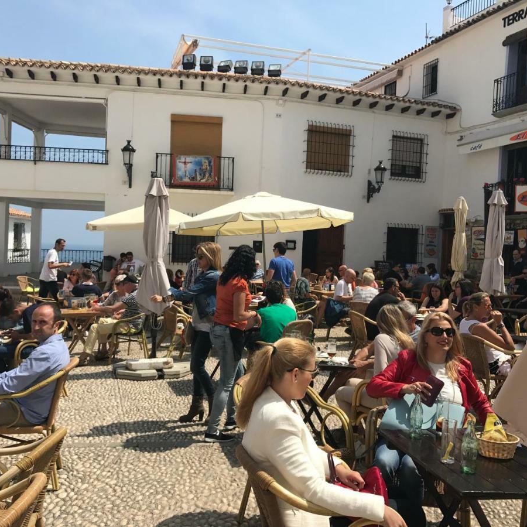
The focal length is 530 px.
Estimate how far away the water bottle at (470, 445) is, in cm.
260.9
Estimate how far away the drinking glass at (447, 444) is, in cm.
270.3
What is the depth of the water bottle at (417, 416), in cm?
295.7
